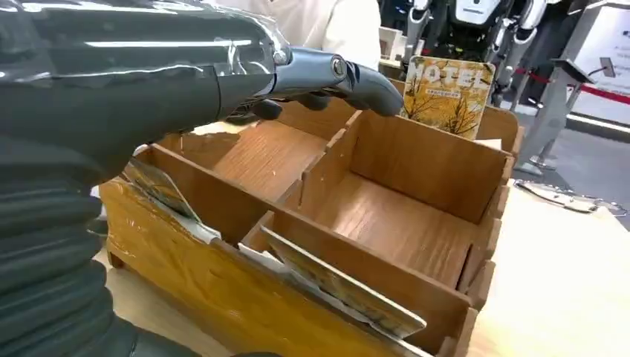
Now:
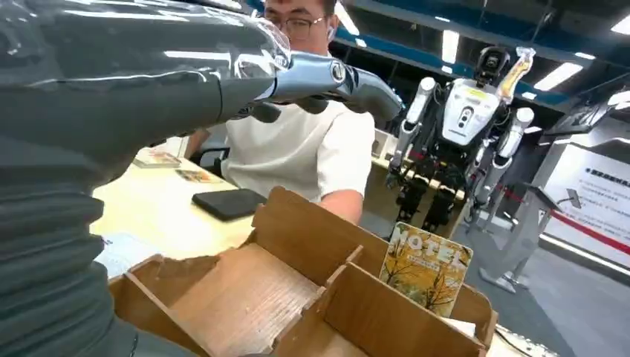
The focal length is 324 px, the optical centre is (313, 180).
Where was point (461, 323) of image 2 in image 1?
[486, 140]
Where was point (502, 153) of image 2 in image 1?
[525, 25]
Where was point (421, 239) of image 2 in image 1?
[438, 69]
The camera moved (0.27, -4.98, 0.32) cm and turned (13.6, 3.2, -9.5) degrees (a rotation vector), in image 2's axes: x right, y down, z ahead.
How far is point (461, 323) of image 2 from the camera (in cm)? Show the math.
Same point in image 1: (486, 140)
Lens distortion: small
With the camera's turn undone = (486, 140) rotated by (-13.6, -3.2, 9.5) degrees = (463, 244)
Parallax in y = 244 - 323 = -79 px
Pixels from centre = 244 - 180 = 64 px
Depth = (focal length * move down - pixels from centre * move ahead) / parallax = (324 * (-4.98) - 64 * 0.32) / (-79) = (-1613.52 - 20.48) / (-79) = -1634 / (-79) = 20.7 cm
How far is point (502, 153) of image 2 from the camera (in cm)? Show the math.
Same point in image 1: (525, 25)
Lens distortion: small
With the camera's turn undone = (525, 25) rotated by (-13.6, -3.2, 9.5) degrees = (502, 146)
Parallax in y = 146 - 153 = -7 px, too small to triangulate
Depth: about 181.0 cm
